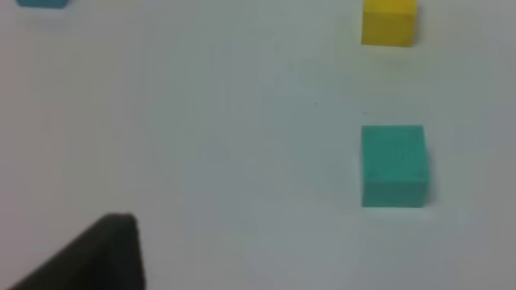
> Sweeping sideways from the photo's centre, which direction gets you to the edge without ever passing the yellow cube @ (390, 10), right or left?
left
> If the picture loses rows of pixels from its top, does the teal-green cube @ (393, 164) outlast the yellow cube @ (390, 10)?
yes
